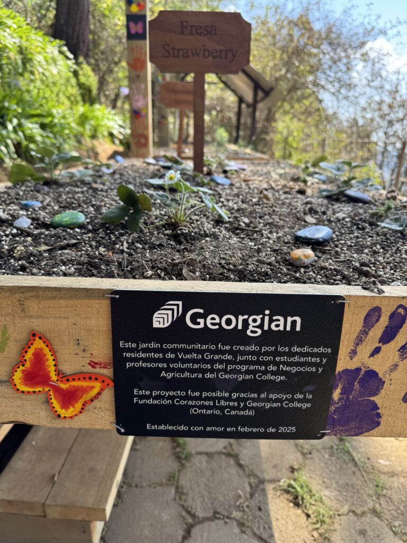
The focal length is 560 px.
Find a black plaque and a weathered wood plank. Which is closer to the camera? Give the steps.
Black plaque: at (223, 363), depth: about 76.2 cm
Weathered wood plank: at (89, 477), depth: about 99.2 cm
Depths: 76.2 < 99.2
Closer to the camera: black plaque
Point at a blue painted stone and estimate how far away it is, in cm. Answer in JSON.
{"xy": [314, 234], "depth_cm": 102.4}
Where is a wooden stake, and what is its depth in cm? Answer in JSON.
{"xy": [199, 120], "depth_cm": 140.6}
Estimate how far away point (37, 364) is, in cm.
77.4
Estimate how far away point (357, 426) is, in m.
0.811
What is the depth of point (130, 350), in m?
0.761
